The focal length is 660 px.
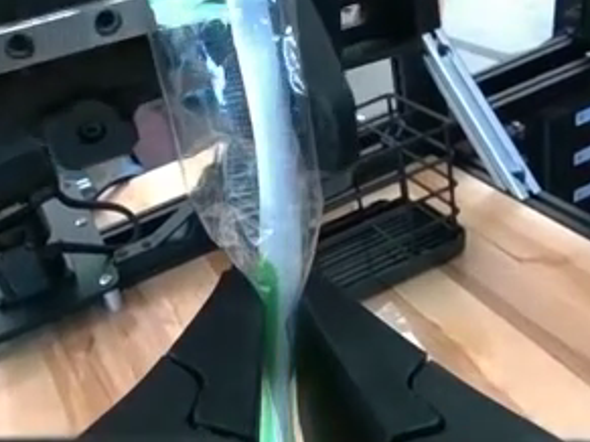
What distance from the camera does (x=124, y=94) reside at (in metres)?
0.163

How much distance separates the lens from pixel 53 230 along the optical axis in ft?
1.729

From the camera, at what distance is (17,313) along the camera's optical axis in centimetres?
47.9

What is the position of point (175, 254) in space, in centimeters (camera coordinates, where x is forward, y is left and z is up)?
(53.1, 9.9, -2.7)

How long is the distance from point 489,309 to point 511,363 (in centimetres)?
4.8

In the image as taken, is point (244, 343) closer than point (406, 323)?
Yes

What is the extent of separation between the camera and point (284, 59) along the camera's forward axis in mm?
88

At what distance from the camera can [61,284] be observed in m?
0.496

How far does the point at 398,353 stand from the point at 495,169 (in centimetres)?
48.4

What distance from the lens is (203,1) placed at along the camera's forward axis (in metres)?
0.087

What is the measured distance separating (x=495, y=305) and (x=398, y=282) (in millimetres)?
66

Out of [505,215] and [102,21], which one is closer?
[102,21]

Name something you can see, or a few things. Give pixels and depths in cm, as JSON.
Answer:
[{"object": "wrapped green toothbrush", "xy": [215, 74], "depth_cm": 9.1}]

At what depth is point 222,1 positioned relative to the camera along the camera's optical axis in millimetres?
87

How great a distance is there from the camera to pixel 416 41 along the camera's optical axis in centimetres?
18.2

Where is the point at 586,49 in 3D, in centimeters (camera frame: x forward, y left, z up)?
(68.5, -28.7, 17.1)

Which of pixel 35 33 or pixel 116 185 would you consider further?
pixel 116 185

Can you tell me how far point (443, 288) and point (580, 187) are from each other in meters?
0.314
